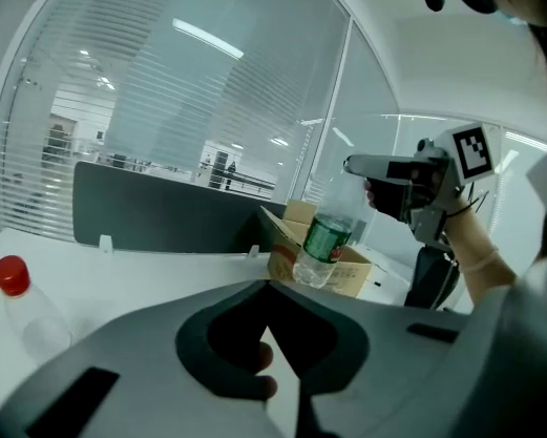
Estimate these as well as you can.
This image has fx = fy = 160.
The z-distance from the camera to the box seen at 353,273 is thirty-eight centimetres.
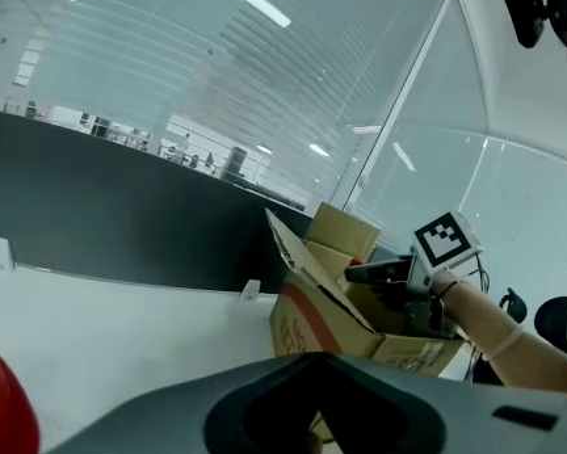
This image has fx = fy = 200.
The z-distance from the camera to the spot at pixel 211,231 is forty centimetres.
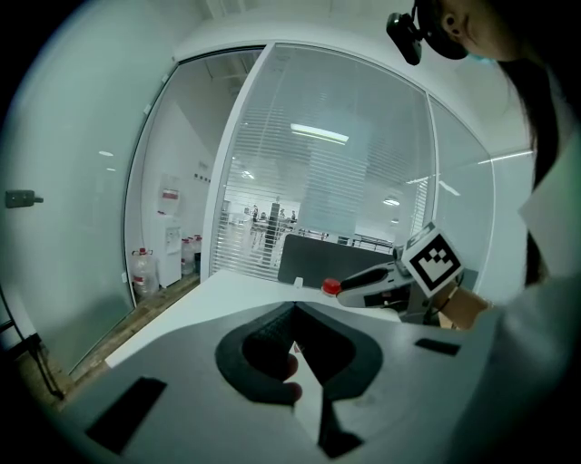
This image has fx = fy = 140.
The z-distance from the camera to the red cap seen at 331,286 is twenty-three centimetres.
